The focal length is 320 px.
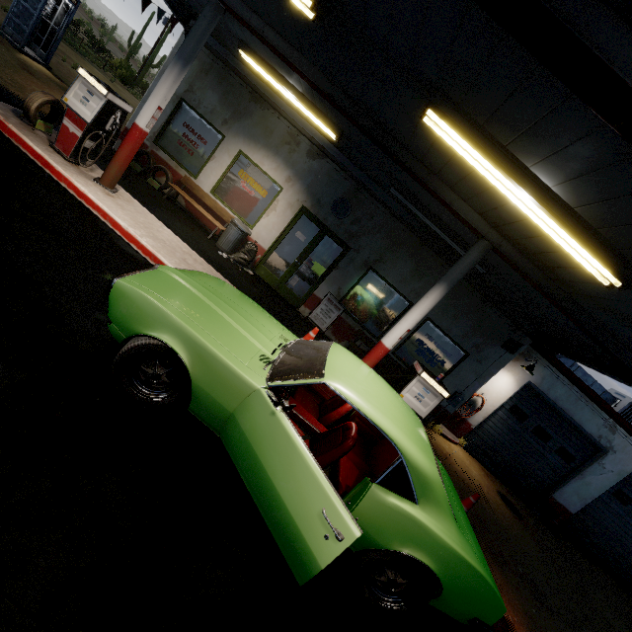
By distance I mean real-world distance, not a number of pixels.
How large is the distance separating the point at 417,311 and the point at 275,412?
12.6ft

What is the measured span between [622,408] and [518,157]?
12.5 m

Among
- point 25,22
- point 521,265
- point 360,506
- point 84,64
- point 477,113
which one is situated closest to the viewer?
point 360,506

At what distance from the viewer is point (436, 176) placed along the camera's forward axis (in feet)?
17.4

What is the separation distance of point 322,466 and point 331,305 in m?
6.55

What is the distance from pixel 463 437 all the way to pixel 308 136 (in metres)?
11.0

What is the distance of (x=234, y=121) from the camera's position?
929cm

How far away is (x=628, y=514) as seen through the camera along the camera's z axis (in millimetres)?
10891

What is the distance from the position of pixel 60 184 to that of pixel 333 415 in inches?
240

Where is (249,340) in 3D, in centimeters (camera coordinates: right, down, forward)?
(-74, 27, 349)

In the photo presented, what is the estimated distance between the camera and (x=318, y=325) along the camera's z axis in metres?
9.60

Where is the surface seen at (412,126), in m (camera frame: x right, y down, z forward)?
(1.37, -2.70, 4.51)

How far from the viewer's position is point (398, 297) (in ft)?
31.6

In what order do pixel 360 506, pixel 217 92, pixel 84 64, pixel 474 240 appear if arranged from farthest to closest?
pixel 84 64 > pixel 217 92 > pixel 474 240 > pixel 360 506

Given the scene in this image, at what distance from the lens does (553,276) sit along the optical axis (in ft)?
17.1

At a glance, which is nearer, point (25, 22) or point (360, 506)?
point (360, 506)

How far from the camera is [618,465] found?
10477mm

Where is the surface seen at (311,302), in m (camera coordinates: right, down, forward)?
(-0.14, -0.42, 9.93)

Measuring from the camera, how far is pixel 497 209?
15.4ft

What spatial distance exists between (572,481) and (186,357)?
540 inches

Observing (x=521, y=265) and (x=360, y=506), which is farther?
(x=521, y=265)

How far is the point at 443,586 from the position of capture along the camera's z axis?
2926 mm

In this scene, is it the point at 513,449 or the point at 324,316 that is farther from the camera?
the point at 513,449
